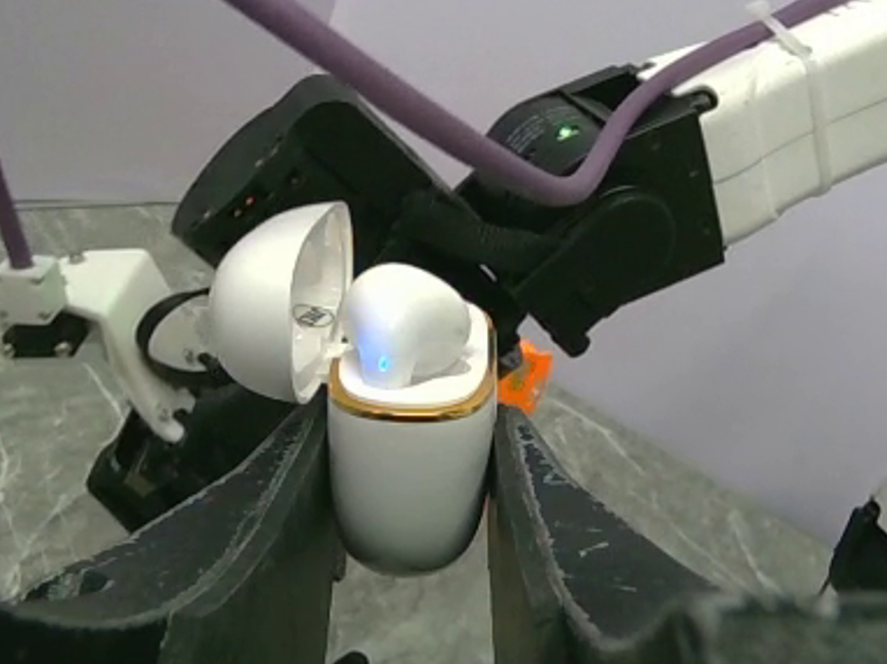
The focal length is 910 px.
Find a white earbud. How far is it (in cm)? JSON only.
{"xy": [405, 316], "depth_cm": 11.6}
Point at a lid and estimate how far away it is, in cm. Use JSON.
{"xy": [282, 282], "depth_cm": 12.7}
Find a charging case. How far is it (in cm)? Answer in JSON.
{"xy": [409, 446], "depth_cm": 11.4}
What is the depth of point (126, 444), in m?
0.32
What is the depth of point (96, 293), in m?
0.31
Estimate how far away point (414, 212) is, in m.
0.28
